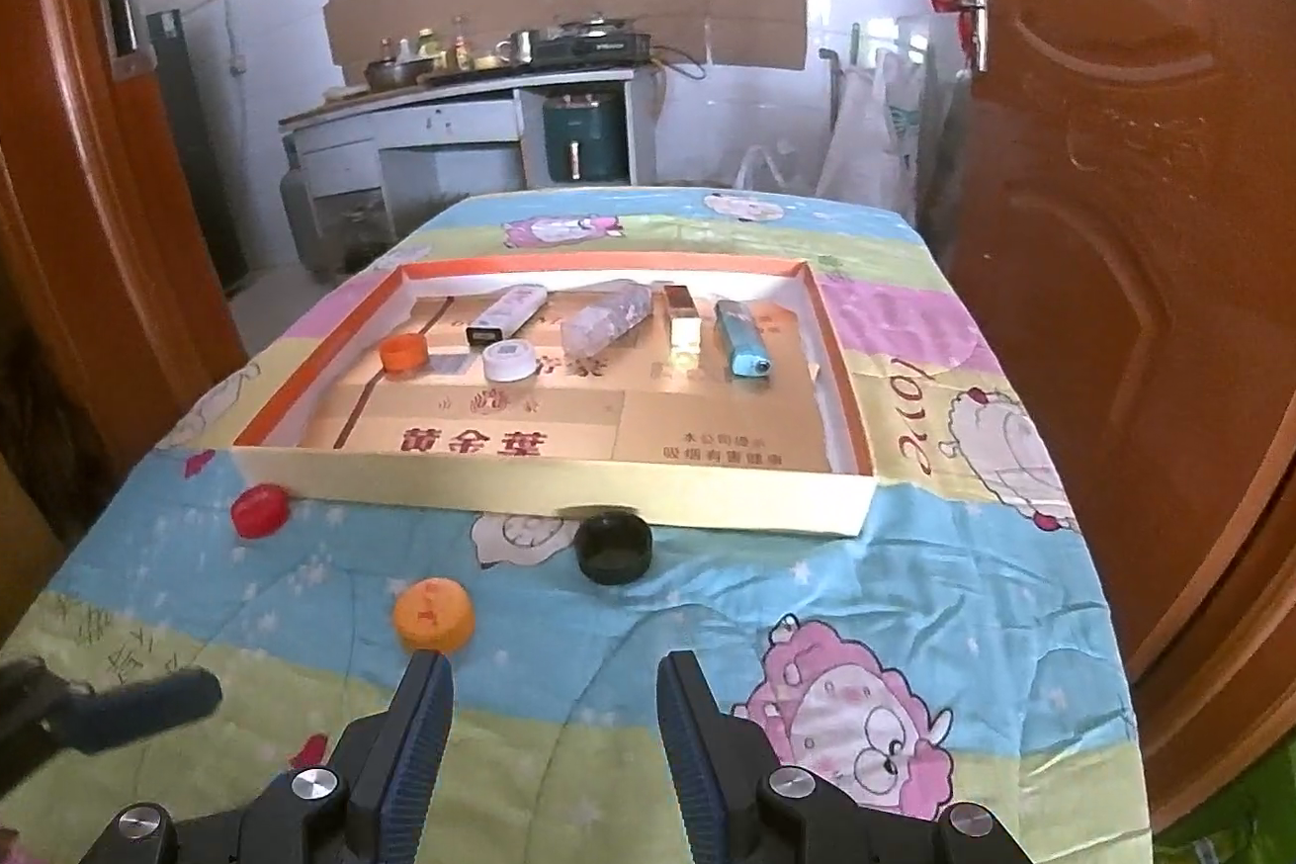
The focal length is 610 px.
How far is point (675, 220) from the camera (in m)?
0.531
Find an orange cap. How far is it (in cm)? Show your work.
Pixel: (435, 618)
Edges: (392, 615), (474, 615)
Apparent span = 474 - 392 = 82 px
Physical span ≈ 3.1 cm
Distance from the camera = focal length * physical span / apparent span = 610 * 3.1 / 82 = 23.1 cm
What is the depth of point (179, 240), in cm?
33.4
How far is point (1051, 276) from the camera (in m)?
0.555
